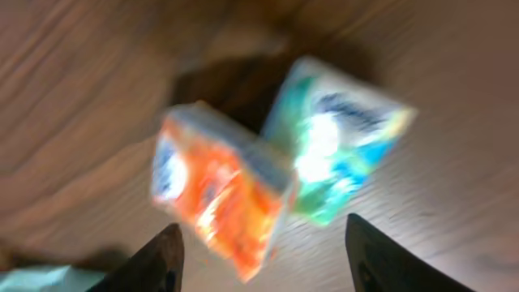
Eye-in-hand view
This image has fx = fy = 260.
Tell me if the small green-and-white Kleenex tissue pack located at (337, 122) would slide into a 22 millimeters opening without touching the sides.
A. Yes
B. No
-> B
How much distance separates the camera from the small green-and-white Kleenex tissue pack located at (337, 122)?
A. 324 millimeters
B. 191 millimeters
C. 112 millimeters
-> C
